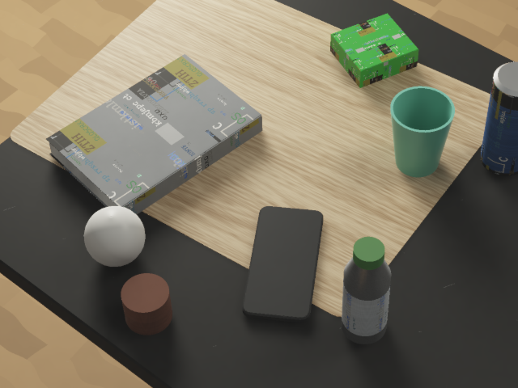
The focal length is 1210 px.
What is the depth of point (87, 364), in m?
2.19
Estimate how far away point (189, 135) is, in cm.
138.9
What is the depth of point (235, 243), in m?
1.32
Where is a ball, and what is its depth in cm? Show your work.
Location: (114, 236)
Edge pixels: (84, 236), (145, 236)
Size in the image = 145 - 84 = 61 px
Physical size ≈ 6.3 cm
Depth = focal length * physical size / size in the image = 1210 * 6.3 / 61 = 125.0 cm
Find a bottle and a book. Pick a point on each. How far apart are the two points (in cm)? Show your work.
Bottle: pixel (366, 293), depth ≈ 116.3 cm
Book: pixel (154, 136), depth ≈ 139.0 cm
Difference across the image ≈ 27.4 cm
Depth difference = 139.0 - 116.3 = 22.7 cm
Total distance = sqrt(difference across the image^2 + depth difference^2) = sqrt(27.4^2 + 22.7^2) = 35.6 cm
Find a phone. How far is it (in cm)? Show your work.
Location: (283, 264)
Edge pixels: (251, 259), (316, 268)
Size in the image = sqrt((316 - 251)^2 + (268 - 259)^2) = 66 px
Physical size ≈ 7.0 cm
Depth = focal length * physical size / size in the image = 1210 * 7.0 / 66 = 128.3 cm
